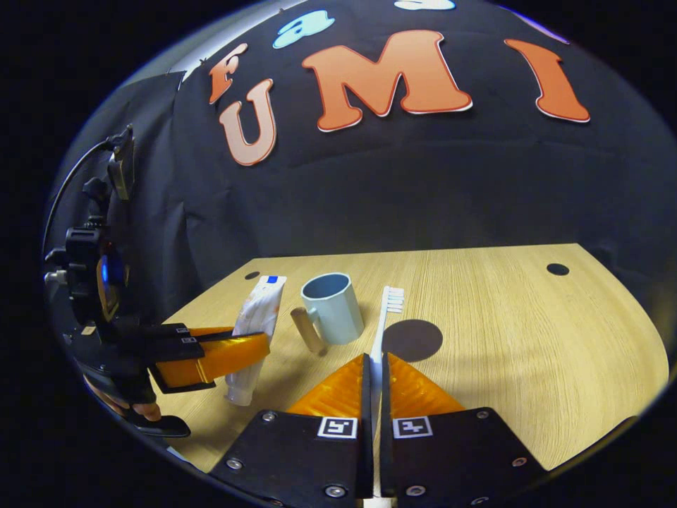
depth from camera for the coaster at (412, 339)
Reply in plain English.
Answer: In this image, the depth of the coaster at (412, 339) is roughly 28.1 centimeters.
Please tell me the depth of the spot at (424, 308) as seen from the camera. Reply in plain English.
Answer: The estimated depth of the spot at (424, 308) from the camera is 34.2 centimeters.
Is the spot at (312, 271) at less than 26 centimeters from the camera? Return a boolean.
Answer: False
I'd like the distance from the camera to the spot at (543, 279). Reply in plain English.
Answer: Judging by eye, the spot at (543, 279) is 28.9 centimeters from the camera.
The spot at (321, 221) is it farther from camera than the spot at (420, 313)? Return a boolean.
Answer: True
